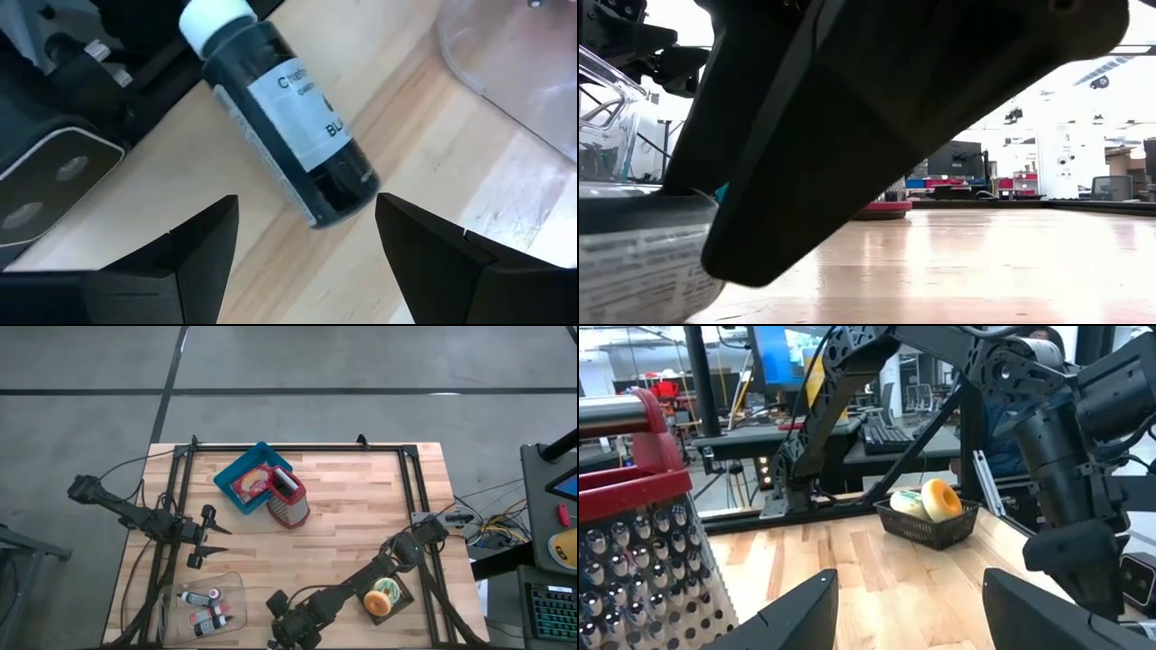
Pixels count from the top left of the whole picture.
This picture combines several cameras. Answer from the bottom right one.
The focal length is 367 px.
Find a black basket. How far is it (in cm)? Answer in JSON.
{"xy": [926, 526], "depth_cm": 56.0}
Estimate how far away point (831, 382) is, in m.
0.521
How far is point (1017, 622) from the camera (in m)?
0.086
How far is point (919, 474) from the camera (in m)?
1.013
